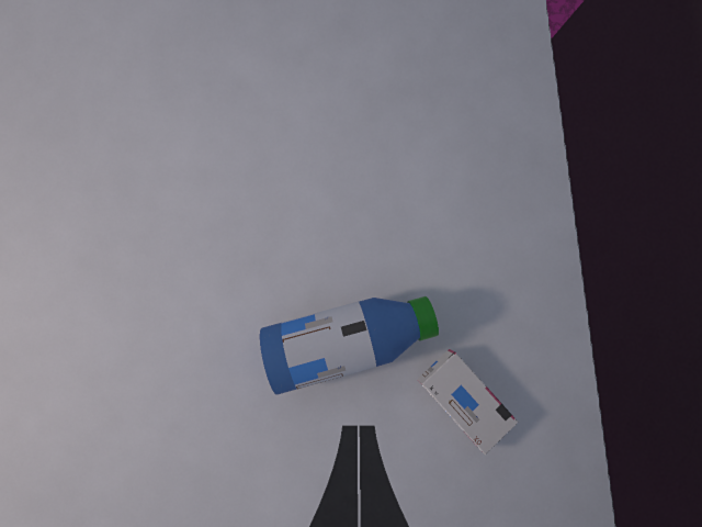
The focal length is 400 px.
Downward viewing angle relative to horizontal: 85°
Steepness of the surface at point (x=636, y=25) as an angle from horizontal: 90°
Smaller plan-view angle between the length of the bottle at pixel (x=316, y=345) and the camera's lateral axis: 15°
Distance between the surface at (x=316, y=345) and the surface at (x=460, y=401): 12 centimeters
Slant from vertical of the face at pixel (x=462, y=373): 90°
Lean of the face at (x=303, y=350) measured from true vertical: 82°
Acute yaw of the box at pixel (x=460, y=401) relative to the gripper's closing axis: 48°
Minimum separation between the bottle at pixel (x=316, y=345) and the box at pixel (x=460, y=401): 2 centimeters
